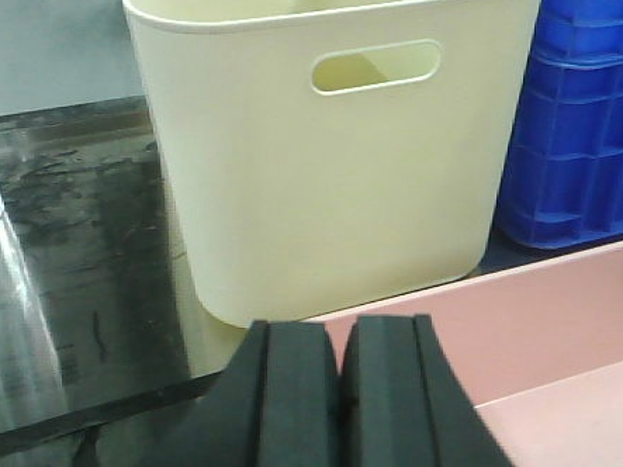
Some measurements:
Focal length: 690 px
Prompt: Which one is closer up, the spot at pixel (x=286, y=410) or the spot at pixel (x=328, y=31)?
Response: spot at pixel (x=286, y=410)

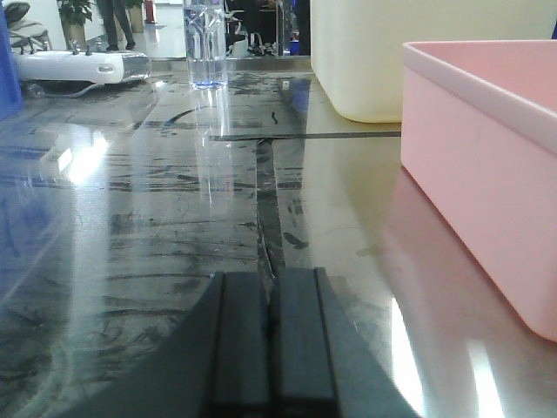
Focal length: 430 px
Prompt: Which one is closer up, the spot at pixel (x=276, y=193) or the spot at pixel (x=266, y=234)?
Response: spot at pixel (x=266, y=234)

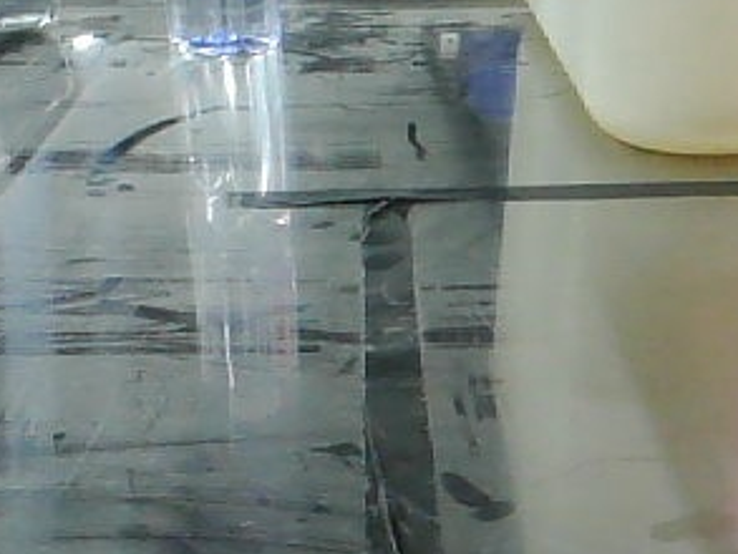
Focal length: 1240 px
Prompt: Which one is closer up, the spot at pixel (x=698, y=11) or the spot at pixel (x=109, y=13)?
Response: spot at pixel (x=698, y=11)

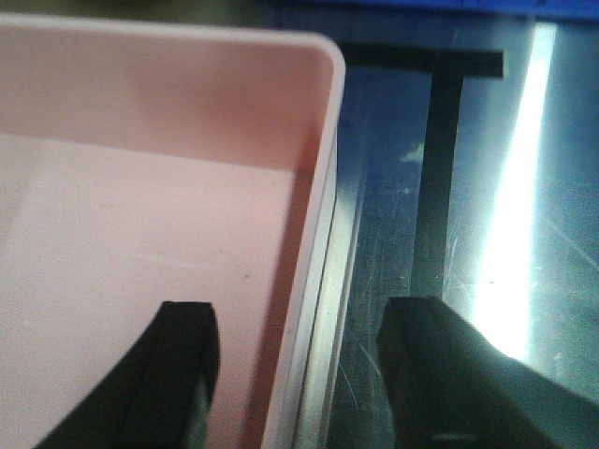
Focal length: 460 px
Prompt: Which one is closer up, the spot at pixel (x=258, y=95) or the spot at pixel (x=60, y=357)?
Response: spot at pixel (x=258, y=95)

